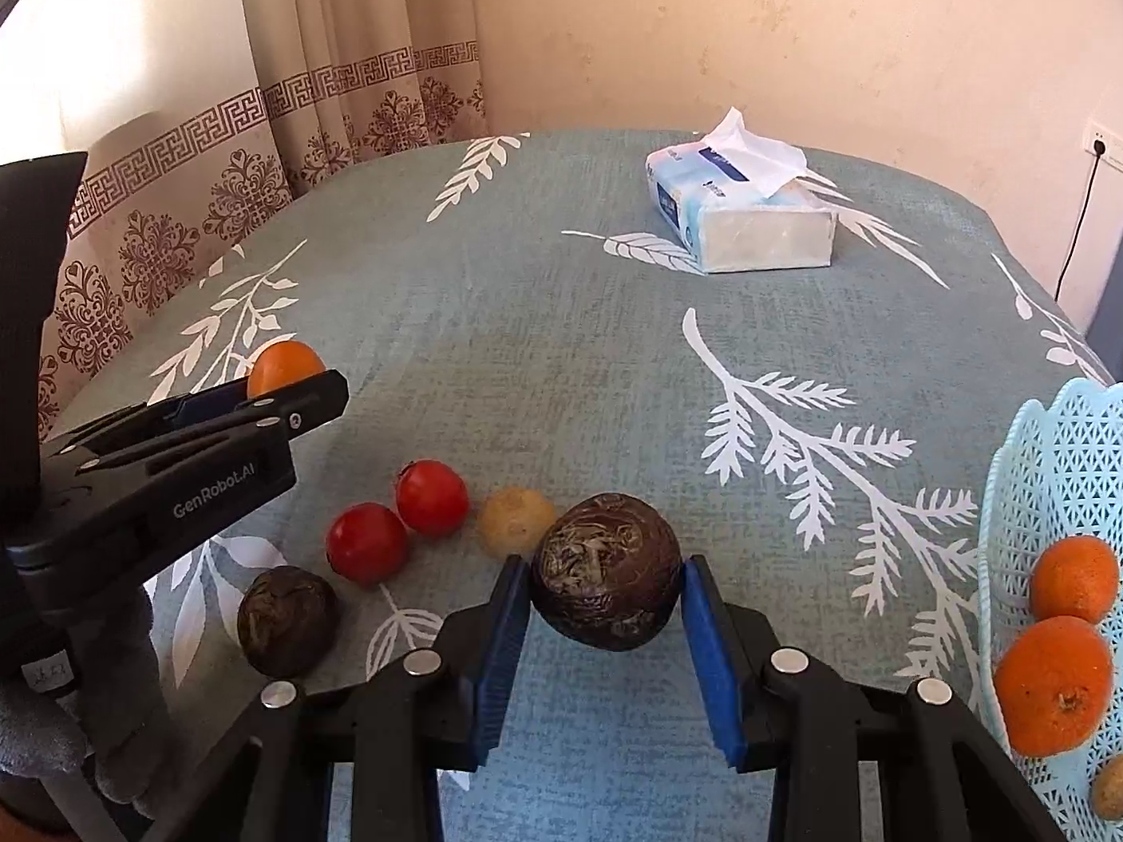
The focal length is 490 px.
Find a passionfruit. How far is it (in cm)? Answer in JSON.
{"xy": [604, 571], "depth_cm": 11.0}
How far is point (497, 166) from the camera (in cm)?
40.2
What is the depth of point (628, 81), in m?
0.819
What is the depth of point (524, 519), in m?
0.151
